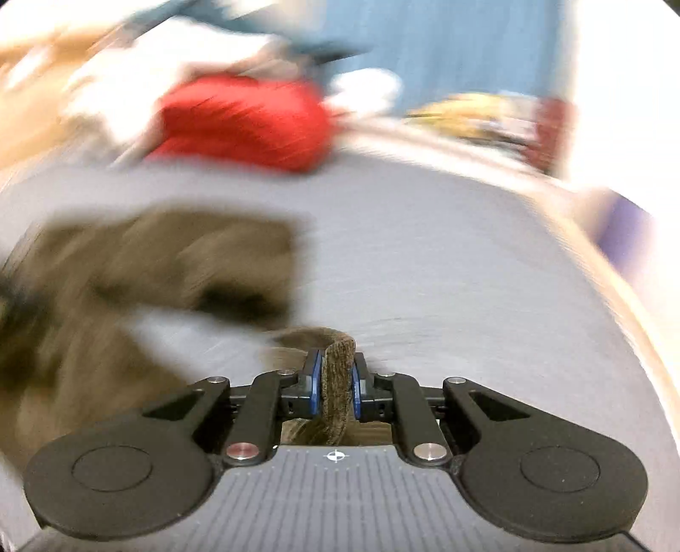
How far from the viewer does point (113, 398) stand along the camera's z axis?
0.801ft

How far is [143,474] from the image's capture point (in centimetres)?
4.7

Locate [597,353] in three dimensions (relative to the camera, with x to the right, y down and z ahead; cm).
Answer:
(43.5, 11.5, 39.8)

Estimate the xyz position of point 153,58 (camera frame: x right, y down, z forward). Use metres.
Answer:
(-0.695, -0.841, 0.800)

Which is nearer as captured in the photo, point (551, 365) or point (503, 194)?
point (551, 365)

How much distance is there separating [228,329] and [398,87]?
1.880 m

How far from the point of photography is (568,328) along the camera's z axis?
447 mm

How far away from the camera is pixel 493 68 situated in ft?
4.690

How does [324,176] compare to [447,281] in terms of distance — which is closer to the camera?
[447,281]

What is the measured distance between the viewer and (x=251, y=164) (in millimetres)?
885

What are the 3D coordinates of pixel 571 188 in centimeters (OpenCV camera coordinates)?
(103.4, -43.1, 110.2)

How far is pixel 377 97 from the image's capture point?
1239mm

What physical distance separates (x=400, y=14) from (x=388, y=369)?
6.740ft

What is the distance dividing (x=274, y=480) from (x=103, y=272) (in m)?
0.517

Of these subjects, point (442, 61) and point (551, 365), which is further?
point (442, 61)

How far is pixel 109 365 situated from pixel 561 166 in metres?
1.562

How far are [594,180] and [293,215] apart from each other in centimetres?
133.9

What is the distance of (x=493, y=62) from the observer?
140.7 centimetres

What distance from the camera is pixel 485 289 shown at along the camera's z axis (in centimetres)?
51.9

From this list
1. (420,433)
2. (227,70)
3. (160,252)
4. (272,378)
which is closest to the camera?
(420,433)

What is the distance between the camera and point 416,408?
0.248 feet

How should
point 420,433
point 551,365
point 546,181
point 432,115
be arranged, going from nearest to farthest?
1. point 420,433
2. point 551,365
3. point 546,181
4. point 432,115

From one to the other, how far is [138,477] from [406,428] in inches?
2.39
